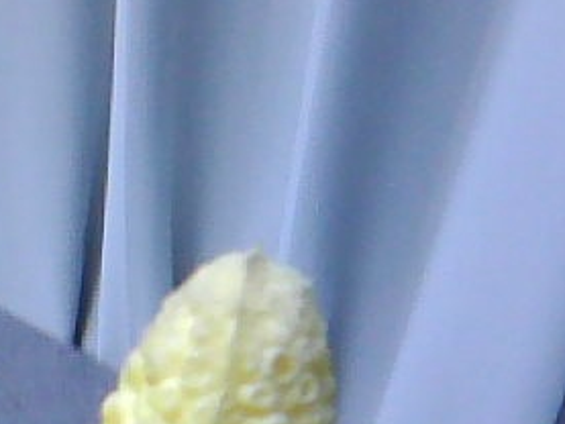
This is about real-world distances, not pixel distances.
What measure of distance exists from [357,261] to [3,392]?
278 mm

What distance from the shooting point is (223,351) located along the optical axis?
0.104 metres

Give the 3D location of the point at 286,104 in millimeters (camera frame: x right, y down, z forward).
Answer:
(2, -61, 588)

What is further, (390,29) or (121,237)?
(121,237)

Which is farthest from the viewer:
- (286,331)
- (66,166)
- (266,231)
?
(66,166)

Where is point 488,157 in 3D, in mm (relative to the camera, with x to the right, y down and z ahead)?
(103, -27, 528)

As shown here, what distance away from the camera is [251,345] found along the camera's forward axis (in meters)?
0.105

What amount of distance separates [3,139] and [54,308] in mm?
140

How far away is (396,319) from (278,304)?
1.660 feet

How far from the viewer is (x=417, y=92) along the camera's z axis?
547 mm

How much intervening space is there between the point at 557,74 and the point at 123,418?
0.422 meters

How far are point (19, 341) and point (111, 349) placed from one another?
74mm

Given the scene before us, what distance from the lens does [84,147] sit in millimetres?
697

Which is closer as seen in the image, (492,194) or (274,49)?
(492,194)

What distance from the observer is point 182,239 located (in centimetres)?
67.9

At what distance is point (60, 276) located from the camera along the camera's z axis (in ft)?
2.453

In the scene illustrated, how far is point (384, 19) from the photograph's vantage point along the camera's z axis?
533 millimetres

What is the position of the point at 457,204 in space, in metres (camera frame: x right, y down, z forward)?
(0.092, -0.003, 0.549)

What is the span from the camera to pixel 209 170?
2.124 ft

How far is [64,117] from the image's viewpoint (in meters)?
0.687

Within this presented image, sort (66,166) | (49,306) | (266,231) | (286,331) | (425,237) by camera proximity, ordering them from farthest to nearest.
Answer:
(49,306), (66,166), (266,231), (425,237), (286,331)

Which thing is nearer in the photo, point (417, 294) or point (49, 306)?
point (417, 294)
